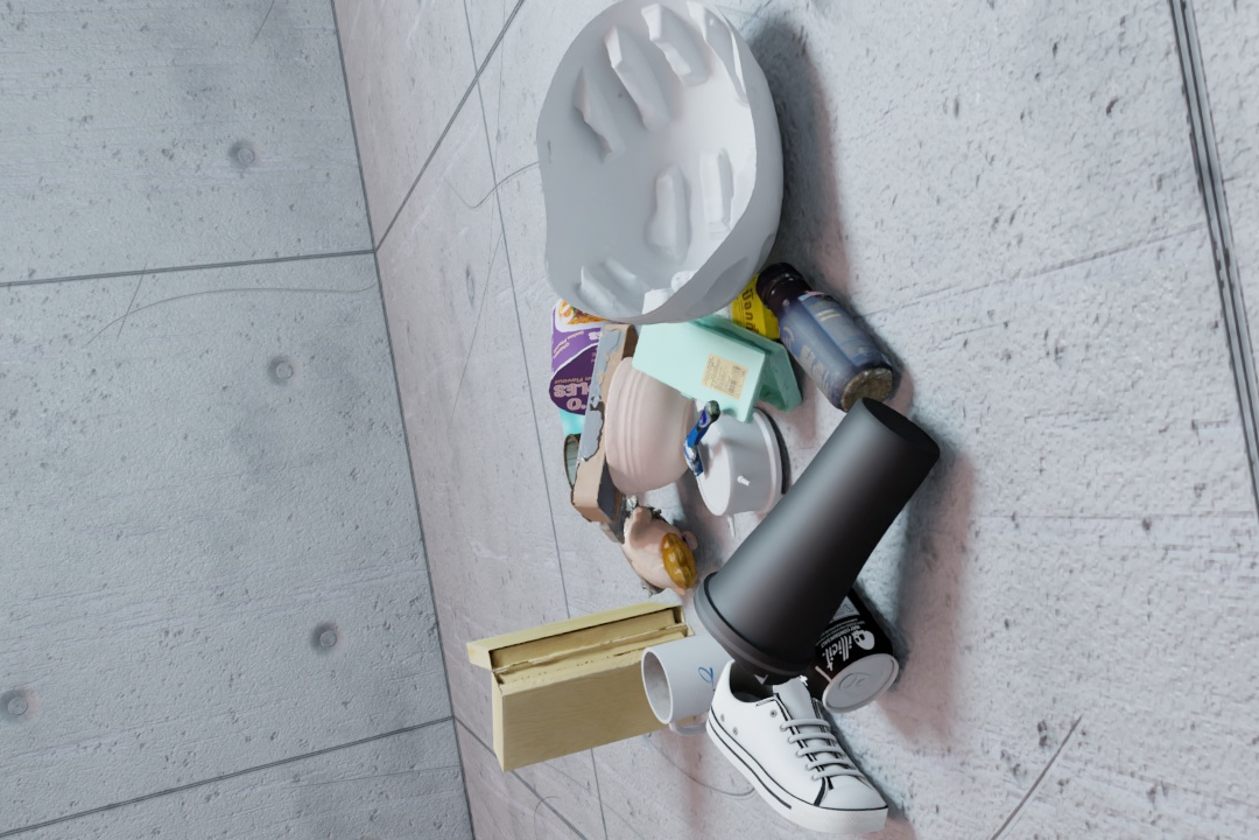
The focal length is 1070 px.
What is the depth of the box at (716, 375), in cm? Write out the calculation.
Edge pixels: (638, 327), (800, 402)
Real span parallel to the image plane ≈ 16.8 cm
Apparent span = √((800 − 638)² + (402 − 327)²) = 179 px
Distance from the camera = focal length × real span / apparent span = 1070 × 16.8 / 179 = 100.4 cm
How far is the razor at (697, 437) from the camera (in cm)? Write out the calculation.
Edge pixels: (713, 400), (692, 473)
Real span parallel to the image plane ≈ 7.1 cm
Apparent span = √((713 − 692)² + (473 − 400)²) = 76 px
Distance from the camera = focal length × real span / apparent span = 1070 × 7.1 / 76 = 100.0 cm
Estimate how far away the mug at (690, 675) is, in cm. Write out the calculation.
Edge pixels: (686, 636), (686, 730)
Real span parallel to the image plane ≈ 10.4 cm
Apparent span = 730 − 636 = 94 px
Distance from the camera = focal length × real span / apparent span = 1070 × 10.4 / 94 = 118.4 cm
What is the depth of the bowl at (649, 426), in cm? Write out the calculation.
Edge pixels: (629, 357), (629, 495)
Real span parallel to the image plane ≈ 14.9 cm
Apparent span = 495 − 357 = 138 px
Distance from the camera = focal length × real span / apparent span = 1070 × 14.9 / 138 = 115.5 cm
